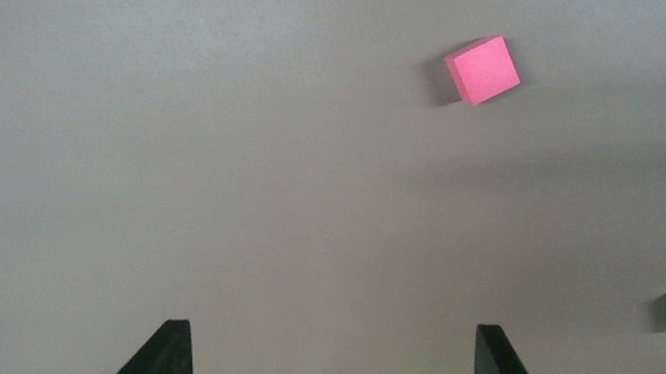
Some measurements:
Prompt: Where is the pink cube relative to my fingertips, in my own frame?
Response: right by 5.7 in; up by 5.4 in; forward by 15.5 in

